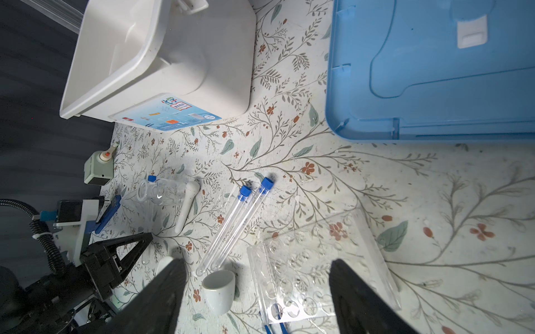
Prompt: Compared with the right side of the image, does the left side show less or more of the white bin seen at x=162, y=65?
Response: more

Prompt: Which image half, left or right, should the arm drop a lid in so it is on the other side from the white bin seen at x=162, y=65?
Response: right

